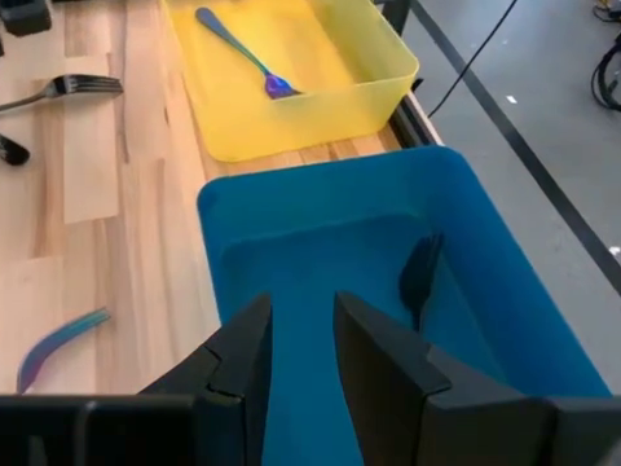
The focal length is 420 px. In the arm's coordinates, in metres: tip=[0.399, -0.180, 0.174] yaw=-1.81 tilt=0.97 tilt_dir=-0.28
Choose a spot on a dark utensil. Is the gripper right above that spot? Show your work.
Dark utensil: at (418, 271)
Going straight down, the gripper lands at: (271, 429)
Gap right in the image: about 0.109 m
Gap up in the image: about 0.108 m
Image right, in the arm's axes = (cos(yaw), sin(yaw)) = (cos(-1.81), sin(-1.81)) = (-0.237, -0.972)
Image up, in the arm's axes = (-sin(yaw), cos(yaw)) = (0.972, -0.237)
Move = gap right * image right + gap up * image up = 0.109 * (-0.237, -0.972) + 0.108 * (0.972, -0.237) = (0.079, -0.132) m
New position = tip + move = (0.399, -0.180) + (0.079, -0.132) = (0.478, -0.312) m
Length of the move = sqrt(0.079^2 + (-0.132)^2) = 0.154 m
Lined up (within 0.02 m)? 0.154 >= 0.02, so no
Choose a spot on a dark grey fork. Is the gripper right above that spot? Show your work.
Dark grey fork: at (67, 84)
Going straight down, the gripper lands at: (271, 429)
Gap right in the image: about -0.192 m
Gap up in the image: about 0.292 m
Image right, in the arm's axes = (cos(yaw), sin(yaw)) = (cos(-1.81), sin(-1.81)) = (-0.237, -0.972)
Image up, in the arm's axes = (-sin(yaw), cos(yaw)) = (0.972, -0.237)
Move = gap right * image right + gap up * image up = -0.192 * (-0.237, -0.972) + 0.292 * (0.972, -0.237) = (0.329, 0.117) m
New position = tip + move = (0.399, -0.180) + (0.329, 0.117) = (0.728, -0.063) m
Length of the move = sqrt(0.329^2 + 0.117^2) = 0.349 m
Lined up (within 0.02 m)? 0.349 >= 0.02, so no
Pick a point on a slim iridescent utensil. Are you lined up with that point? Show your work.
Slim iridescent utensil: at (277, 88)
Going straight down, the gripper lands at: (271, 429)
Gap right in the image: about 0.006 m
Gap up in the image: about 0.304 m
Image right, in the arm's axes = (cos(yaw), sin(yaw)) = (cos(-1.81), sin(-1.81)) = (-0.237, -0.972)
Image up, in the arm's axes = (-sin(yaw), cos(yaw)) = (0.972, -0.237)
Move = gap right * image right + gap up * image up = 0.006 * (-0.237, -0.972) + 0.304 * (0.972, -0.237) = (0.294, -0.078) m
New position = tip + move = (0.399, -0.180) + (0.294, -0.078) = (0.693, -0.258) m
Length of the move = sqrt(0.294^2 + (-0.078)^2) = 0.304 m
Lined up (within 0.02 m)? 0.304 >= 0.02, so no
